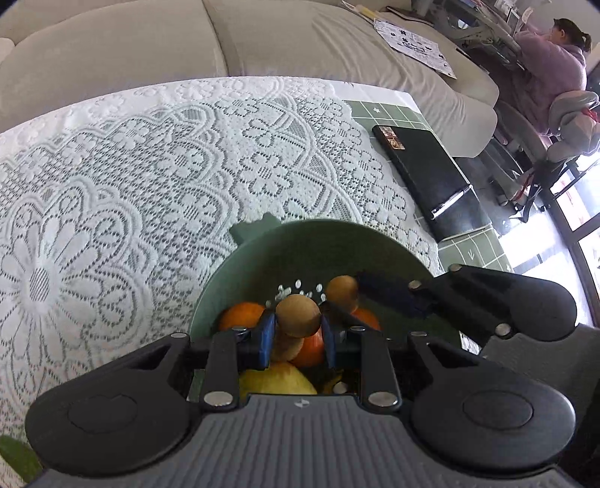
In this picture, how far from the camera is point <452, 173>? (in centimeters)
Approx. 40.2 centimeters.

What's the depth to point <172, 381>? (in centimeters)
Approx. 6.9 centimeters.

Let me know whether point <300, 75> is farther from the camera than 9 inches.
Yes.

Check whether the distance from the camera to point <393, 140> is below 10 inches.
No.

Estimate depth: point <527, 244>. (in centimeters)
Approx. 133.9 centimeters.

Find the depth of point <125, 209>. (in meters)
Approx. 0.240 meters.

